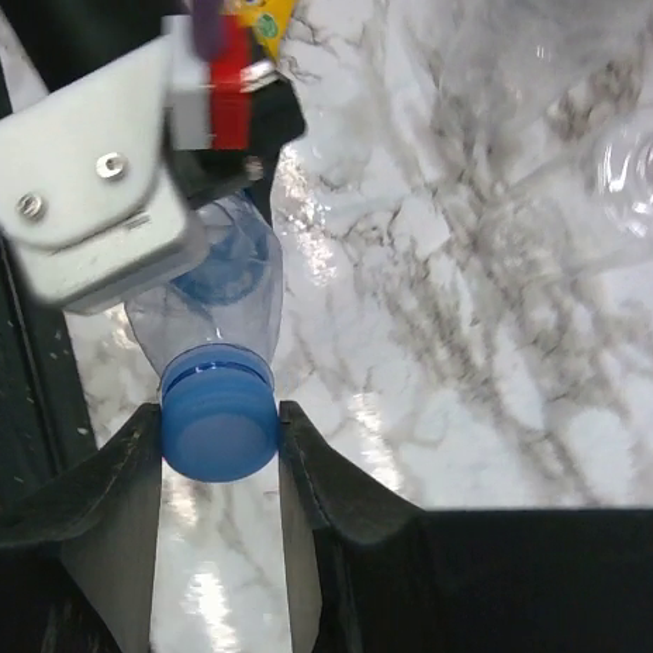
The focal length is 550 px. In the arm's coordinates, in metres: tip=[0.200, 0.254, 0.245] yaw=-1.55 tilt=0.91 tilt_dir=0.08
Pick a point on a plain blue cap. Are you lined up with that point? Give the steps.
Plain blue cap: pixel (220, 414)
Where the gripper would land if lowered straight down: (221, 413)
Gap right in the picture ≈ 0.002 m
Gap up in the picture ≈ 0.001 m
Picture right, in the arm's axes = (cos(yaw), sin(yaw)) = (cos(-1.55), sin(-1.55)) = (0.021, -1.000)
Picture up, in the arm's axes = (-sin(yaw), cos(yaw)) = (1.000, 0.021)
Move = gap right · picture right + gap up · picture up = 0.002 · (0.021, -1.000) + 0.001 · (1.000, 0.021) = (0.001, -0.002) m
Goal = tip + move = (0.200, 0.254) + (0.001, -0.002) = (0.201, 0.252) m
Length of the move = √(0.001² + (-0.002)²) = 0.002 m
Lined up (within 0.02 m)? 0.002 < 0.02, so yes
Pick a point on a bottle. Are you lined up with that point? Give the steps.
Bottle: pixel (583, 203)
Where the gripper would land if lowered straight down: (221, 413)
Gap right in the picture ≈ 0.222 m
Gap up in the picture ≈ 0.120 m
Picture right, in the arm's axes = (cos(yaw), sin(yaw)) = (cos(-1.55), sin(-1.55)) = (0.021, -1.000)
Picture up, in the arm's axes = (-sin(yaw), cos(yaw)) = (1.000, 0.021)
Move = gap right · picture right + gap up · picture up = 0.222 · (0.021, -1.000) + 0.120 · (1.000, 0.021) = (0.125, -0.219) m
Goal = tip + move = (0.200, 0.254) + (0.125, -0.219) = (0.325, 0.035) m
Length of the move = √(0.125² + (-0.219)²) = 0.252 m
Lined up (within 0.02 m)? 0.252 ≥ 0.02, so no
